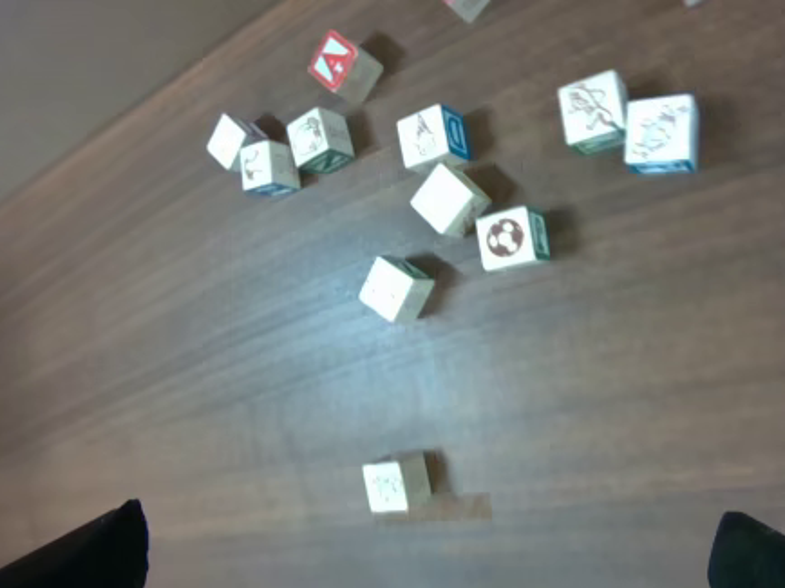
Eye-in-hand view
When pixel columns are numbered from the right, which object has the smaller column index, the red-rimmed cube at column 348, row 71 or the football cube at column 512, row 228?
A) the red-rimmed cube
B) the football cube
=> B) the football cube
Using column numbers that increase to the right, is the column of the football cube at column 512, row 228 the bigger number compared with the red-rimmed cube at column 348, row 71?
A) yes
B) no
=> A) yes
